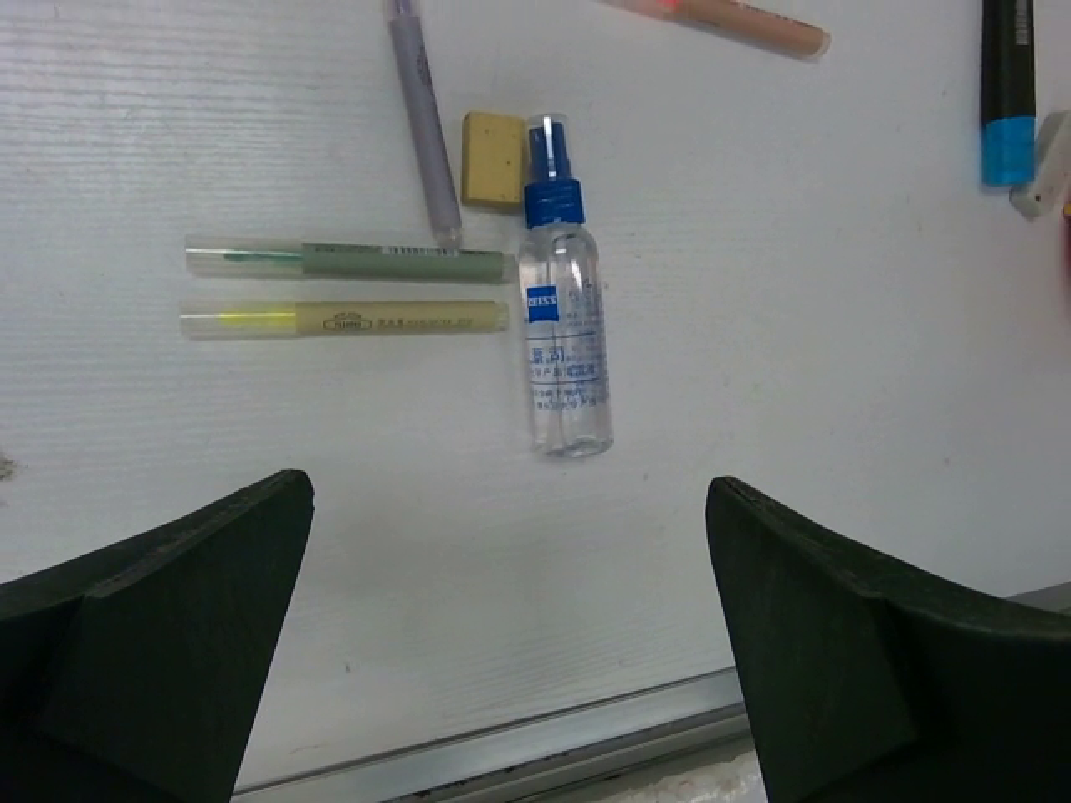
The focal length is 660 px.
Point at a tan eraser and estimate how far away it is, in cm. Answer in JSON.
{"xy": [492, 171], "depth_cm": 24.8}
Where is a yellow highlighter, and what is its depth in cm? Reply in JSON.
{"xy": [218, 318], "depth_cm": 23.1}
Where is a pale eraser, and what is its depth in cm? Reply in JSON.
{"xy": [1035, 199], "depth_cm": 34.7}
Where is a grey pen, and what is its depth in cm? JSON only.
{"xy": [419, 84], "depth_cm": 23.8}
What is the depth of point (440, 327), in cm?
25.4
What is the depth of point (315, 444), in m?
0.250
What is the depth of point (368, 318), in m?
0.243
